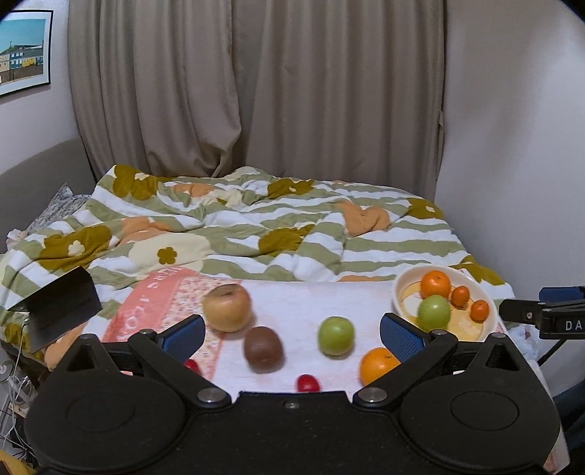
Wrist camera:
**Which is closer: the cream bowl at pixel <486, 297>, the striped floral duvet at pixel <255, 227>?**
It looks like the cream bowl is nearer.

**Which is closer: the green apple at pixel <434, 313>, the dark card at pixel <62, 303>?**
It looks like the green apple is nearer.

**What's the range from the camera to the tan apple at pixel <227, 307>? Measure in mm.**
About 360 millimetres from the camera.

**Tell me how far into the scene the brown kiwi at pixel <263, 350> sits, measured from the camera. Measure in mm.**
About 326 millimetres.

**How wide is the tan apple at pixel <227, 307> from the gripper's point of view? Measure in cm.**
Maybe 7.0 centimetres.

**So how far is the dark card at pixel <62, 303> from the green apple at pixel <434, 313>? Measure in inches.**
Approximately 38.4 inches.

